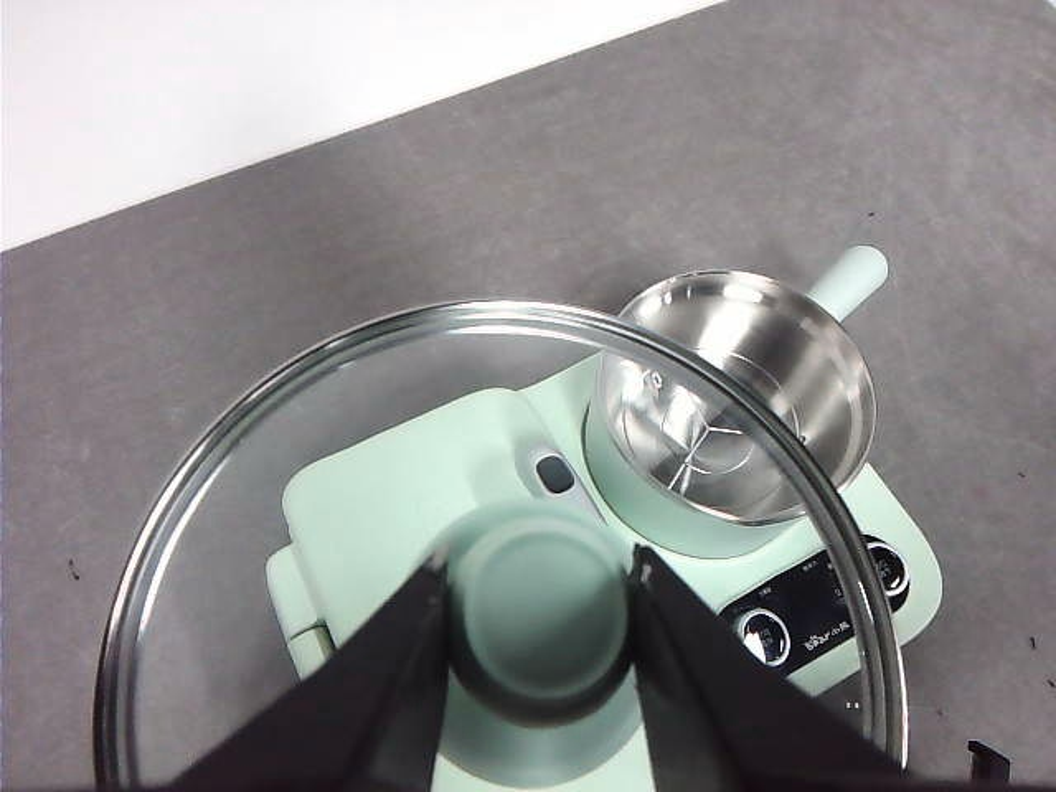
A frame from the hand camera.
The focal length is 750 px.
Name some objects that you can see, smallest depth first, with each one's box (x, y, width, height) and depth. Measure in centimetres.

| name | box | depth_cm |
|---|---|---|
| mint green breakfast machine | [266, 249, 676, 543] | 40.7 |
| stainless steel saucepan | [586, 246, 302, 308] | 42.0 |

